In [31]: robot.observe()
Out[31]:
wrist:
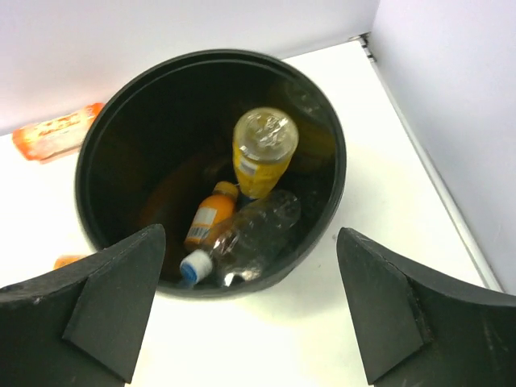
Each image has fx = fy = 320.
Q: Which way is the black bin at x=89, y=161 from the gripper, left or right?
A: Confirmed: left.
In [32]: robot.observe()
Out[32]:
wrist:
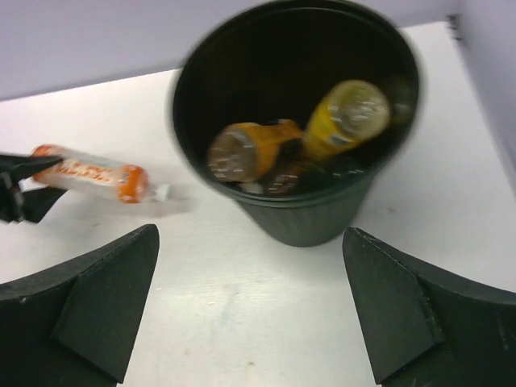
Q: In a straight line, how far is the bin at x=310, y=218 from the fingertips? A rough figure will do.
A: Estimated at 17 cm.
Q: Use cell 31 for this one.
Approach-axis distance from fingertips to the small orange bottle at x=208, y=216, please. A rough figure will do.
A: The small orange bottle at x=208, y=216: 17 cm.
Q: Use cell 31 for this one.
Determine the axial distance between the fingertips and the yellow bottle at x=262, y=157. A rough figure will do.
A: 16 cm along the approach axis.
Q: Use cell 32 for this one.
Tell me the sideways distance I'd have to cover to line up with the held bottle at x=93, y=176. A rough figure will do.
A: 25 cm left, approximately.
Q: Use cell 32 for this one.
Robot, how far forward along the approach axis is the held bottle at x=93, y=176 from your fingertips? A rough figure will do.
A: Roughly 25 cm ahead of the tips.
